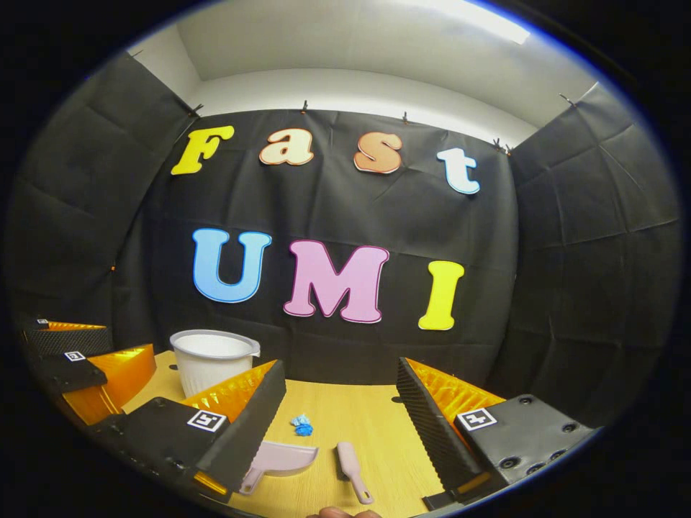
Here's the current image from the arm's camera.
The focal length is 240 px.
- distance camera to point (337,163): 849 mm
- distance camera to point (219,234): 734 mm
- distance camera to point (445,108): 1074 mm
- distance camera to point (293,405): 557 mm
- distance camera to point (209,204): 751 mm
- distance camera to point (181,219): 726 mm
